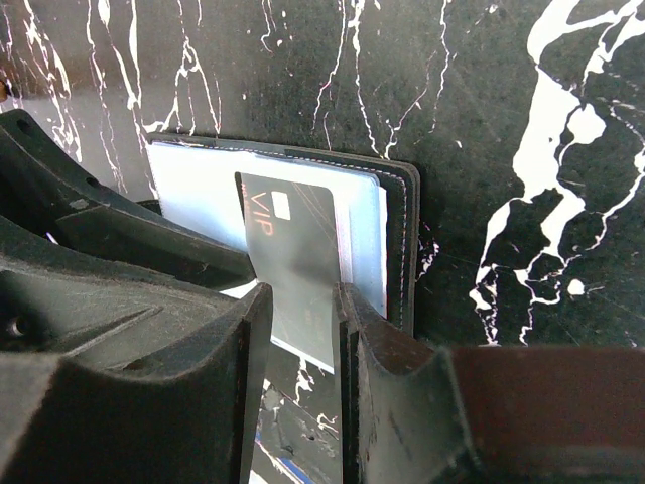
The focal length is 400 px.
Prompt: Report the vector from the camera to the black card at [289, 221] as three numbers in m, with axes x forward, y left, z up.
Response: (0.156, 0.013, 0.010)

